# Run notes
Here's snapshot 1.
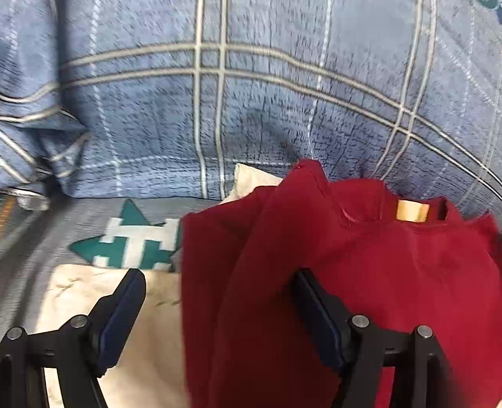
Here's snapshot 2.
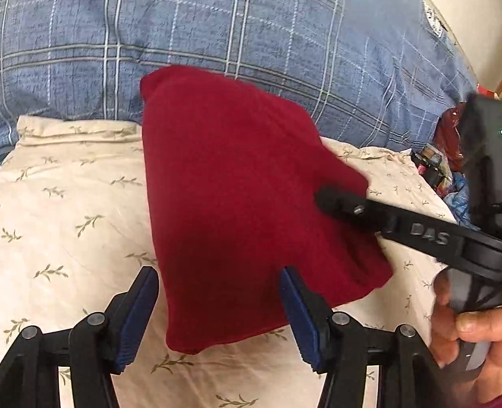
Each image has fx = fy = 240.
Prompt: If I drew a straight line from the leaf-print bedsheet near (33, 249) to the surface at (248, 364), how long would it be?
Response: distance from the leaf-print bedsheet near (33, 249) to the surface at (248, 364) is roughly 18 centimeters

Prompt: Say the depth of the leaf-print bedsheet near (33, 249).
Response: Relative to the camera, the leaf-print bedsheet near (33, 249) sits at a depth of 13 centimeters.

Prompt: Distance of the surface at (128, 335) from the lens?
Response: The distance between the lens and the surface at (128, 335) is 7 centimeters.

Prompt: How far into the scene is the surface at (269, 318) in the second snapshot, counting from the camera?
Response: The camera's distance to the surface at (269, 318) in the second snapshot comes out to 13 centimeters.

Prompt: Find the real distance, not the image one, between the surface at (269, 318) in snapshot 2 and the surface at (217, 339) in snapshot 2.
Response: The distance of the surface at (269, 318) in snapshot 2 from the surface at (217, 339) in snapshot 2 is about 3 centimeters.

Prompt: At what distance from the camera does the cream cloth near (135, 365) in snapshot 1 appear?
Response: The cream cloth near (135, 365) in snapshot 1 lies at roughly 10 centimeters from the camera.

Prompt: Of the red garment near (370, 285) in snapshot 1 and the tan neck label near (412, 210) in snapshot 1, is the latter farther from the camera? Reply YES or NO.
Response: YES

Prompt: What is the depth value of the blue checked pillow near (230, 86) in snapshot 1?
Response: The photo places the blue checked pillow near (230, 86) in snapshot 1 at a depth of 13 centimeters.

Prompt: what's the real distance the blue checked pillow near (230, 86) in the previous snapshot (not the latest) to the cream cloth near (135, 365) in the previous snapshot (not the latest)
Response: The actual distance between the blue checked pillow near (230, 86) in the previous snapshot (not the latest) and the cream cloth near (135, 365) in the previous snapshot (not the latest) is close to 17 centimeters.

